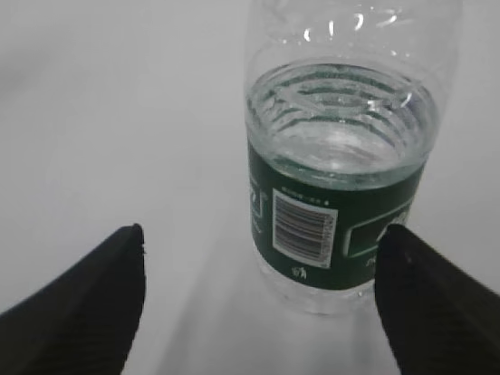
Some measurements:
Give me the side offset to the bottle located at (351, 45), measured from the fingertips.
Options: right 0.08 metres | left 0.08 metres
Answer: right 0.08 metres
How far is the bottle located at (351, 45) in front of your fingers, counting only the direction they point?
Options: 0.14 metres | 0.24 metres
Answer: 0.24 metres
